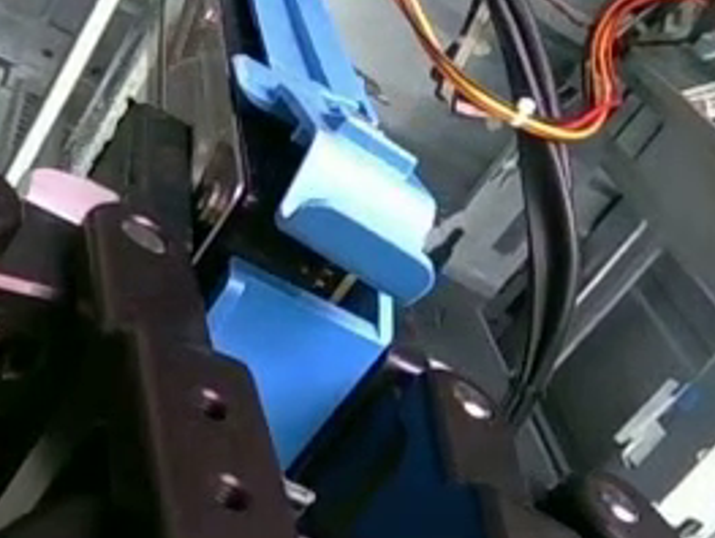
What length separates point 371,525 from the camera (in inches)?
4.65

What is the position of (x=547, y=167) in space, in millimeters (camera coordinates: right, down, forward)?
(57, -31, 347)

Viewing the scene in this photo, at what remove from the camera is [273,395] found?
0.428 feet

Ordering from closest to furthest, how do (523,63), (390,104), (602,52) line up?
(523,63) → (602,52) → (390,104)

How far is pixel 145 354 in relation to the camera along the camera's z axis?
3.61 inches

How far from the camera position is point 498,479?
0.380 ft

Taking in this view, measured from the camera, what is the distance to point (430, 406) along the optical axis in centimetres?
12.4

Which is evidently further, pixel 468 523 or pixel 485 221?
pixel 485 221

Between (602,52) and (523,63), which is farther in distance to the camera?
(602,52)

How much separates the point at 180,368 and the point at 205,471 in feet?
0.044

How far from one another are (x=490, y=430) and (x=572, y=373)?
0.239m

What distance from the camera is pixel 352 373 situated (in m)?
0.132

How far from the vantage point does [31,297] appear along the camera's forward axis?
101 mm

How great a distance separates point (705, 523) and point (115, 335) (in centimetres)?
29.4

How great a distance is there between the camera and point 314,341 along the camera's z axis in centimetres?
13.0

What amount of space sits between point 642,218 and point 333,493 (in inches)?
10.09

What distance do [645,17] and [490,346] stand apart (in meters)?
0.128

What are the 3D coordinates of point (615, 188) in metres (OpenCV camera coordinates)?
(0.085, -0.027, 0.387)

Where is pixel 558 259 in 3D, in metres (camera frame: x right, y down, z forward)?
(0.060, -0.003, 0.345)

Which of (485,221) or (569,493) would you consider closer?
(569,493)

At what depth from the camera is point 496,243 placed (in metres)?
0.408

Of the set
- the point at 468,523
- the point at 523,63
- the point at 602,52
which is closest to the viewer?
the point at 468,523

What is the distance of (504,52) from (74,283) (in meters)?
0.262
